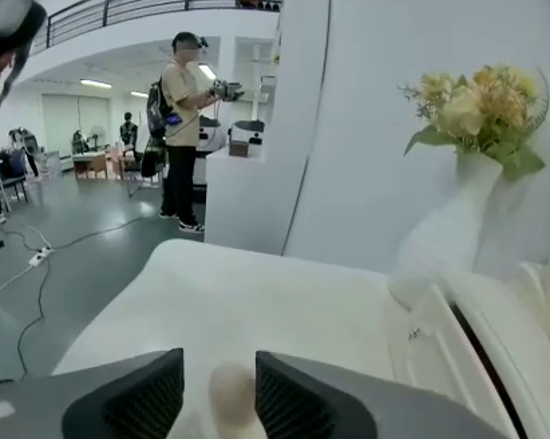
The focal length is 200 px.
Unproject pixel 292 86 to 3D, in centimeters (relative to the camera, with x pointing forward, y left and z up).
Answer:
(108.3, -12.7, 73.7)

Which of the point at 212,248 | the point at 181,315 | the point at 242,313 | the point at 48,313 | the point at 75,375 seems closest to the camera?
the point at 75,375

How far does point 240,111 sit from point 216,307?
3846 millimetres

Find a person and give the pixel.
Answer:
(188,134)

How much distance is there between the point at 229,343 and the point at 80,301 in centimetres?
132.3

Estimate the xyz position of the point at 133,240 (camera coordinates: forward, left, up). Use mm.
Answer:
(1482, 1234, -150)

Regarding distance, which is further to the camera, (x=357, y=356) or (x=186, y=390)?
(x=357, y=356)

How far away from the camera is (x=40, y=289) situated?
27.43 inches

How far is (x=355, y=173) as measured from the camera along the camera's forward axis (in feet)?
2.216

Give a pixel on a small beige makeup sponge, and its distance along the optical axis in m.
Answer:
(229,396), 0.101 m

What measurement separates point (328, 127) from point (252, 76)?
313.8 centimetres

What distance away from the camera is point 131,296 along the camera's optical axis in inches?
5.98

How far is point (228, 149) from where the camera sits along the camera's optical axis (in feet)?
4.972

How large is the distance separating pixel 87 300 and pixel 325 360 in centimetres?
137.1

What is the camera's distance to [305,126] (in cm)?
116.6

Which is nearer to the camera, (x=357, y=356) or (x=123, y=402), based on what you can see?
(x=123, y=402)

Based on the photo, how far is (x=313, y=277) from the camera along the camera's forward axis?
0.257m

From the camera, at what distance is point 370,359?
16.0 cm

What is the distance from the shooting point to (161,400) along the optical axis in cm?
6.2
